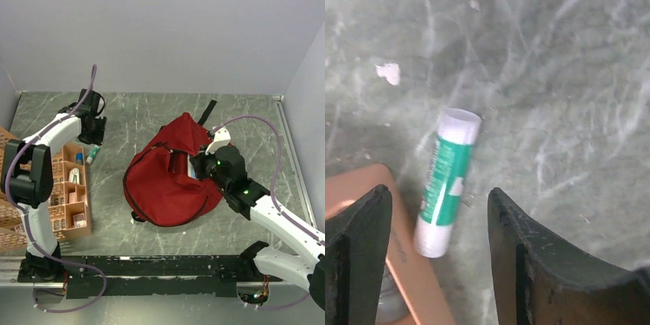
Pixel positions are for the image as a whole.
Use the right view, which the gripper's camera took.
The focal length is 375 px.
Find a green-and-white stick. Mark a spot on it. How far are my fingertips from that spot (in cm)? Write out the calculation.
Where the fingertips would meet: pixel (439, 190), depth ~ 14.9 cm
Green-and-white stick: pixel (445, 180), depth ~ 18.7 cm
Forward = object depth - fingertip depth = 18.7 - 14.9 = 3.8 cm
Right of the fingertips ~ 0.2 cm
Down from the fingertips ~ -0.1 cm
Straight-line distance = sqrt(forward**2 + right**2 + down**2) = sqrt(3.8**2 + 0.2**2 + (-0.1)**2) = 3.8 cm
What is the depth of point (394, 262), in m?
0.182
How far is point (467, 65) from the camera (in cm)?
18.4
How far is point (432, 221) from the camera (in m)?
0.196
